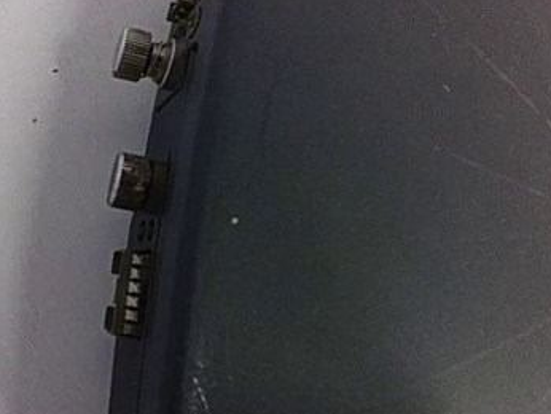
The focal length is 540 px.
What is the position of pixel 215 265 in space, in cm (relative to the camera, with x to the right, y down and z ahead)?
(-0.8, 0.8, 7.5)

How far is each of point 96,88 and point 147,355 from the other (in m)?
0.062

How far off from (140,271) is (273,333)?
27mm

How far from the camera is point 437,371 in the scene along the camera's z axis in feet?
0.306

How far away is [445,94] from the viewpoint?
0.329 feet

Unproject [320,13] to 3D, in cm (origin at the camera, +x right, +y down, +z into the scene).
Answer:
(0.8, -3.3, 8.8)

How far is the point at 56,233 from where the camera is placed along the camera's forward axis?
0.346 feet

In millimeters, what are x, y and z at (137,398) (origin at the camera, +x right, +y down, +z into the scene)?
(-21, 29, 78)

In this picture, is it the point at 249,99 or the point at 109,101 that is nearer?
the point at 249,99

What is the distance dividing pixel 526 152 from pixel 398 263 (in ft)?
0.153

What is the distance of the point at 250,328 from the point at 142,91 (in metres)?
0.065

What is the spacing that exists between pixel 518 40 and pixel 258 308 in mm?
89

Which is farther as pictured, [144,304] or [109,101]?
[109,101]

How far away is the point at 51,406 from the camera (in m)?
0.101

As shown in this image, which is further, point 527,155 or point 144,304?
point 527,155

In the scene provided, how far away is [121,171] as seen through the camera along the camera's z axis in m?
0.091

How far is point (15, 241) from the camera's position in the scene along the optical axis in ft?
0.332

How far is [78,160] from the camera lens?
0.358 ft

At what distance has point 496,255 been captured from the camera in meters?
0.104

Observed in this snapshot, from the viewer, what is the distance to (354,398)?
84 mm

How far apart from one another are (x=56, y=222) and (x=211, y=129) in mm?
47
